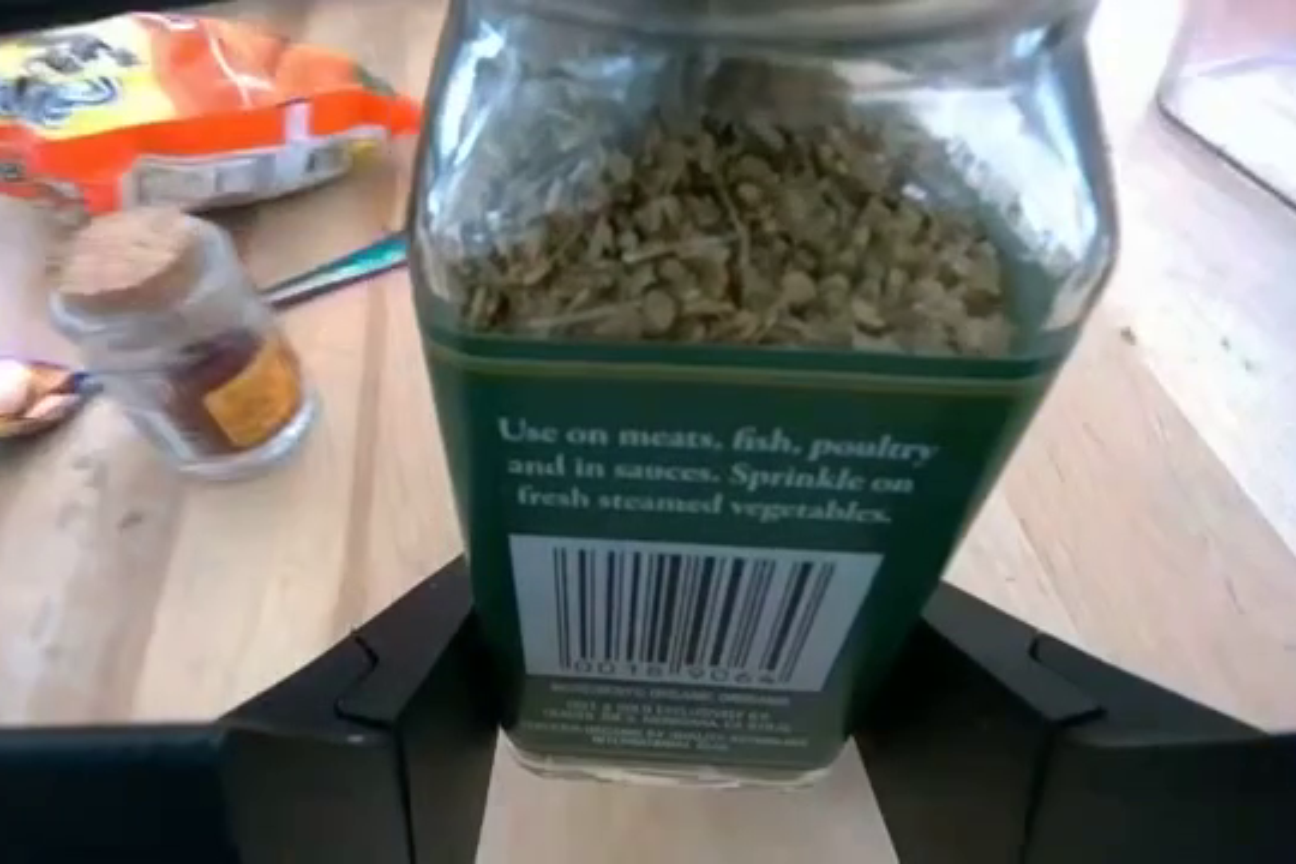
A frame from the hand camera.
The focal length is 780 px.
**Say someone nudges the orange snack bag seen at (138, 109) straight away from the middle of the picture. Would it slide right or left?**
left

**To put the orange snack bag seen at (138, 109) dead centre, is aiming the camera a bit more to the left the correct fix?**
yes

